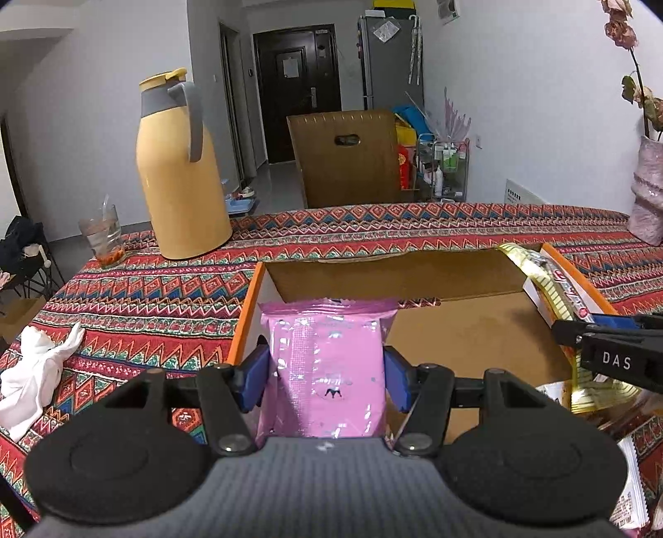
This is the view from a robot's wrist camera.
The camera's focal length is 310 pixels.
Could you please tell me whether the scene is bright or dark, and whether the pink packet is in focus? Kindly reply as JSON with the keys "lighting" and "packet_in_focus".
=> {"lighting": "bright", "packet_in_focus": true}
Is the yellow thermos near (180, 174) set back farther from the camera than the open cardboard box near (373, 277)?
=> Yes
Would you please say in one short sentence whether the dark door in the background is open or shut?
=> The dark door is shut.
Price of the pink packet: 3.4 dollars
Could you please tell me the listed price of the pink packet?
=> 3.4 dollars
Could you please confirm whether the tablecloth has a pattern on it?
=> Yes, it does.
